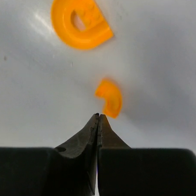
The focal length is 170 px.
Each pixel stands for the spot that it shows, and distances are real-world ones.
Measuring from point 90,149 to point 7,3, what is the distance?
0.137m

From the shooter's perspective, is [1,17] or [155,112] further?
[155,112]

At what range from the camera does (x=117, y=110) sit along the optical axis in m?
0.173

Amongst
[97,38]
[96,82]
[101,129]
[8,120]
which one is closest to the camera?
[101,129]

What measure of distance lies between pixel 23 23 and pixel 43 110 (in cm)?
8.8

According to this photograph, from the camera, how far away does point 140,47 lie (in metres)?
0.144

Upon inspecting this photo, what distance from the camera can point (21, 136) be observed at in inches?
8.42

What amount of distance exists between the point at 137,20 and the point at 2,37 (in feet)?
0.392

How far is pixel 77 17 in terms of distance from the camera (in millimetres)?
134

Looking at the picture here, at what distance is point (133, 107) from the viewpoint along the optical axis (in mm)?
175

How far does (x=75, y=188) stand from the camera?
0.057 metres

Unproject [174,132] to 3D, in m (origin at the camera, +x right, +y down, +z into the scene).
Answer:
(0.085, 0.038, 0.185)

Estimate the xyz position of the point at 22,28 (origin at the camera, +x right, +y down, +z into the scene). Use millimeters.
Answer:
(-64, -60, 147)

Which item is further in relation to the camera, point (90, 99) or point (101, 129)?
point (90, 99)

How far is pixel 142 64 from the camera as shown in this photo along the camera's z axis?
0.497ft

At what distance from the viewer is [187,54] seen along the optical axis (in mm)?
143

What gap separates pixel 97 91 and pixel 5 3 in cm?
10.7
